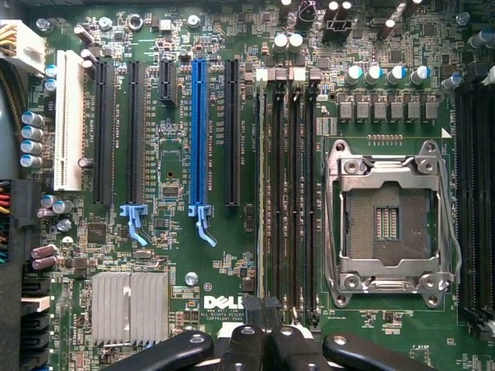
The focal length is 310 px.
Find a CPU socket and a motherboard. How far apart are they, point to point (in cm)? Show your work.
CPU socket: at (389, 227), depth ~ 18.8 cm
Motherboard: at (226, 152), depth ~ 18.9 cm
Gap across the image ~ 11.1 cm
Depth gap = 18.9 - 18.8 = 0.1 cm
Distance = sqrt(gap across the image**2 + depth gap**2) = sqrt(11.1**2 + 0.1**2) = 11.1 cm
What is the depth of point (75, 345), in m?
0.192
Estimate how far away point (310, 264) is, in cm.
18.8
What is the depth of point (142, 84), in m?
0.194
